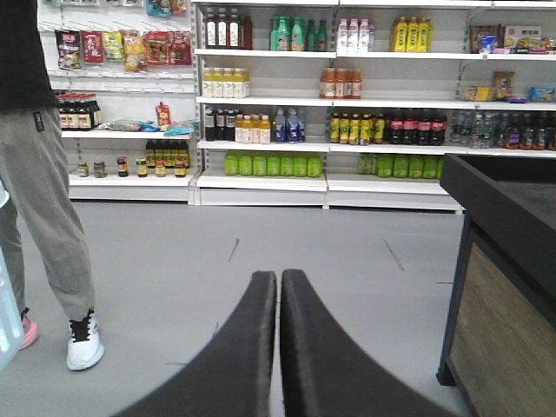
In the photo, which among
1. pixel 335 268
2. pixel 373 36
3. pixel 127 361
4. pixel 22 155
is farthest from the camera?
pixel 373 36

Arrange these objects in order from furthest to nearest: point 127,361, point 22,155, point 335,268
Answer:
point 335,268
point 127,361
point 22,155

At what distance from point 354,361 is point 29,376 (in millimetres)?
1677

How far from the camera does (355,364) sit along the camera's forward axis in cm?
8.1

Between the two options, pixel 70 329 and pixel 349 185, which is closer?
pixel 70 329

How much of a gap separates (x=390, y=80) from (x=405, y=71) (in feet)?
0.35

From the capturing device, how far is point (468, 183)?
3.654 feet

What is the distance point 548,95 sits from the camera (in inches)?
116.50

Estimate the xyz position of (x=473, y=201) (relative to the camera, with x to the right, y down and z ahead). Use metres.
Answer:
(0.499, 0.016, 1.088)

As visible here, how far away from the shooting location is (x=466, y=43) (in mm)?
2976

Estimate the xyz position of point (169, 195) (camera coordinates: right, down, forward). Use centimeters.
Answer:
(-71.1, -0.5, 290.2)

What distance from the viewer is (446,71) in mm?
3029

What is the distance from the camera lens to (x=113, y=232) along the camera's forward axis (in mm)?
2485

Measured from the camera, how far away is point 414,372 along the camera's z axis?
1.48 meters

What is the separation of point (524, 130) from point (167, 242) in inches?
95.58

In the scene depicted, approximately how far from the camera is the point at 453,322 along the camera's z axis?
4.200 ft

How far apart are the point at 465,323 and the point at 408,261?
1.04 metres

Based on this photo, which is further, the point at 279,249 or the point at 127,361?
the point at 279,249

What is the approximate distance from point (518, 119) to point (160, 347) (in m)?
2.73

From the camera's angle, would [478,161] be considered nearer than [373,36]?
Yes

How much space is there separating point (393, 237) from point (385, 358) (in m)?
1.07

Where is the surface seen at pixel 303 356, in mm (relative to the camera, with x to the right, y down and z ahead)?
(5, 31, 83)

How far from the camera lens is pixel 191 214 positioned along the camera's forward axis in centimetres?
274.9
